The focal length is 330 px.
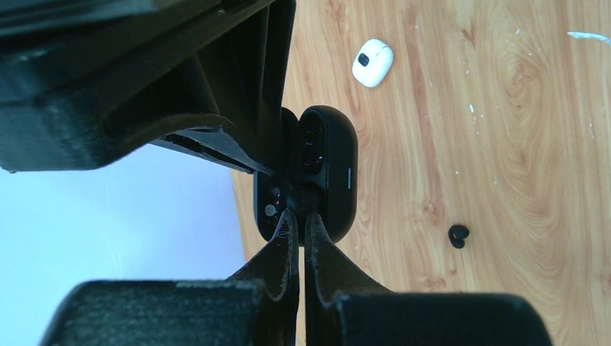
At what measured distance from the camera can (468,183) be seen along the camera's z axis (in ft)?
1.178

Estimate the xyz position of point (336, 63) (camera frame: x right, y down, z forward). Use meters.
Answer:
(0.044, -0.156, 0.471)

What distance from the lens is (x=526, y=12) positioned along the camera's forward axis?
1.003 feet

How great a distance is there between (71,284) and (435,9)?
2.049ft

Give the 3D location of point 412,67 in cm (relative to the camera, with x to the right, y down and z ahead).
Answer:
(12.6, -12.4, 39.1)

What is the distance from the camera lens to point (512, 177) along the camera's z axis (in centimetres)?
32.8

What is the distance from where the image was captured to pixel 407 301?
0.033m

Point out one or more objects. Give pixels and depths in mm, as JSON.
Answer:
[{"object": "open black case", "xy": [335, 168], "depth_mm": 151}]

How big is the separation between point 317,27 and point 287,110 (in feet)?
1.238

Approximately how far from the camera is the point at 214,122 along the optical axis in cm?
8.2

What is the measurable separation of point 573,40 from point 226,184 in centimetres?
59.0

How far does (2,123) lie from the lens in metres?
0.047

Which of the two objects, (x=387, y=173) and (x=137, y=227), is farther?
(x=137, y=227)

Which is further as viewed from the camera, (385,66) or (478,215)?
(385,66)

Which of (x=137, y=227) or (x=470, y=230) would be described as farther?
(x=137, y=227)

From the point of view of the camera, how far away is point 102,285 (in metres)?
0.035

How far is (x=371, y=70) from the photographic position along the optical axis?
405mm
